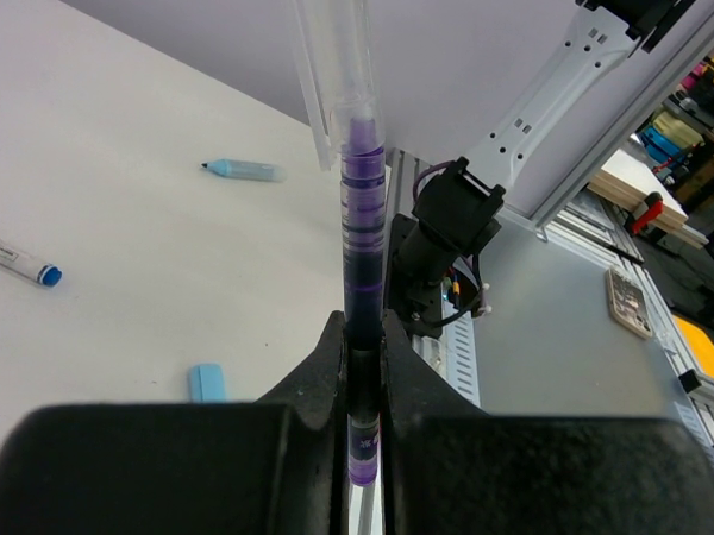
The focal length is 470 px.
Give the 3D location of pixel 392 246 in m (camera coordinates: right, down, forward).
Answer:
(0.044, -0.026, 0.576)

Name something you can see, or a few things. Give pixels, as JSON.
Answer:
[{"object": "clear cap", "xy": [334, 60]}]

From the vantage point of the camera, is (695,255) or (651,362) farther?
(695,255)

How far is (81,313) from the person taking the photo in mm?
355

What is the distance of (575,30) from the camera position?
16.84 inches

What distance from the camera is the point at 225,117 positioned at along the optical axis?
24.83 inches

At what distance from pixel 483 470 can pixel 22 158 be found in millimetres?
519

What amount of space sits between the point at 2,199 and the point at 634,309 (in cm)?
84.3

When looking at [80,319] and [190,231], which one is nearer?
[80,319]

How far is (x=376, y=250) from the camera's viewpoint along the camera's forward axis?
10.6 cm

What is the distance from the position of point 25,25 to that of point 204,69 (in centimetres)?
23.5

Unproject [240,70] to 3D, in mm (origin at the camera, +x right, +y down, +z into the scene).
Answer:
(-184, -313, 740)

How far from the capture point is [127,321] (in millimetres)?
367

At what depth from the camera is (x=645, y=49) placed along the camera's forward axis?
0.435m

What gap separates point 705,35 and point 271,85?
635mm

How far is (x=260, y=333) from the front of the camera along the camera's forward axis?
16.28 inches

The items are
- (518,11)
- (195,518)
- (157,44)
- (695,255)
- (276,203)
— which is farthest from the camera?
(695,255)

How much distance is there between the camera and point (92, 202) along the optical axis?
0.430 meters
